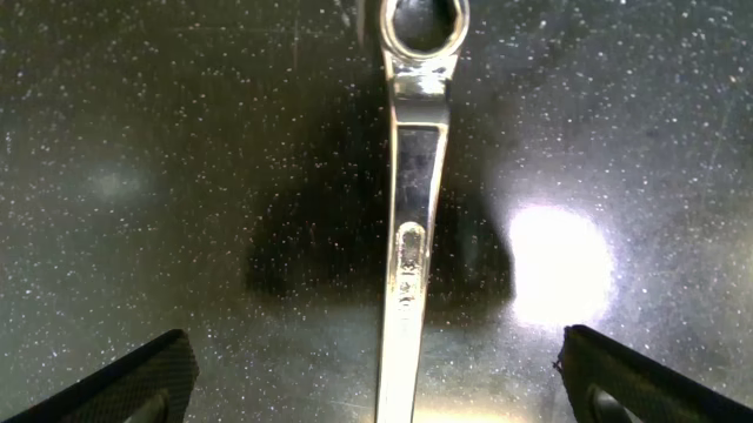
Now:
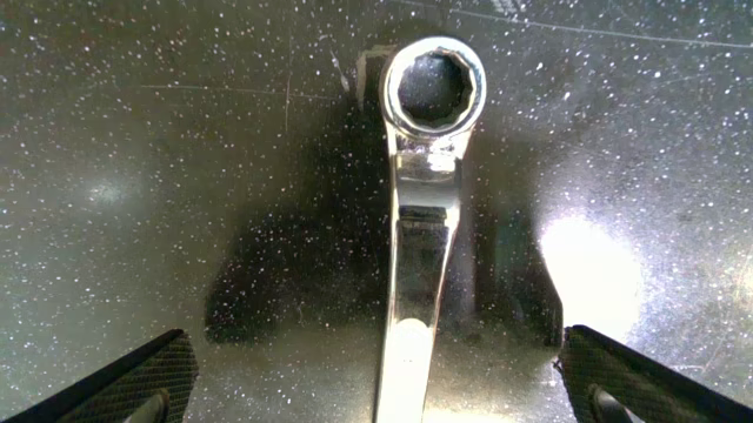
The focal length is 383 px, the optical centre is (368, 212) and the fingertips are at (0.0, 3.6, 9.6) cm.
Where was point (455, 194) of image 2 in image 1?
[445, 110]
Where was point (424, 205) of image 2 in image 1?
[418, 122]
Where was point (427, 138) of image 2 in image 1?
[420, 61]
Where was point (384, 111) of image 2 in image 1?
[381, 39]
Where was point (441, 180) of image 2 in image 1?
[433, 99]
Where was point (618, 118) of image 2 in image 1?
[589, 43]
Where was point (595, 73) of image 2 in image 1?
[568, 2]
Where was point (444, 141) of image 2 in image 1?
[434, 63]
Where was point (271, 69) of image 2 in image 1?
[281, 10]
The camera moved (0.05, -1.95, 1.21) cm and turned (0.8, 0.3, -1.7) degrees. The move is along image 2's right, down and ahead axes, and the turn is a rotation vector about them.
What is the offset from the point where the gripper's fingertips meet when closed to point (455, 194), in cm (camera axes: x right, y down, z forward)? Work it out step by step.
Same point in image 1: (445, 110)
Lens distortion: small
Without the rotation = (445, 110) rotated by (-0.8, -0.3, 1.7) degrees = (446, 118)
Shift in y = 118 - 194 = -76 px
Pixels from centre = 118 - 212 = -94 px
Depth = (focal length · move down - pixels from centre · move ahead) / shift = (383 · (-1.95) - (-94) · 1.21) / (-76) = (-746.85 - (-113.74)) / (-76) = -633.11 / (-76) = 8.3 cm
Right of the camera = (x - centre x) · depth / focal length = (455 - 368) · 8.3 / 383 = 1.9 cm
Down from the camera = (y - centre y) · depth / focal length = (194 - 212) · 8.3 / 383 = -0.4 cm
From the fingertips = (right, down, depth) - fingertips = (1.9, -0.4, 8.3) - (0.0, 3.6, 9.6) = (1.9, -4.0, -1.3) cm
Between the fingers? no
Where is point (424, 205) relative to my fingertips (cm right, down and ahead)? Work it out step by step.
Same point in image 1: (418, 122)
Lens distortion: small
Without the rotation = (418, 122) rotated by (-0.8, -0.3, 1.7) degrees = (418, 129)
Shift in y = 129 - 205 = -76 px
Pixels from centre = 129 - 212 = -83 px
Depth = (focal length · move down - pixels from centre · move ahead) / shift = (383 · (-1.95) - (-83) · 1.21) / (-76) = (-746.85 - (-100.43)) / (-76) = -646.42 / (-76) = 8.5 cm
Right of the camera = (x - centre x) · depth / focal length = (424 - 368) · 8.5 / 383 = 1.2 cm
Down from the camera = (y - centre y) · depth / focal length = (205 - 212) · 8.5 / 383 = -0.2 cm
From the fingertips = (right, down, depth) - fingertips = (1.2, -0.2, 8.5) - (0.0, 3.6, 9.6) = (1.2, -3.8, -1.1) cm
Between the fingers? no
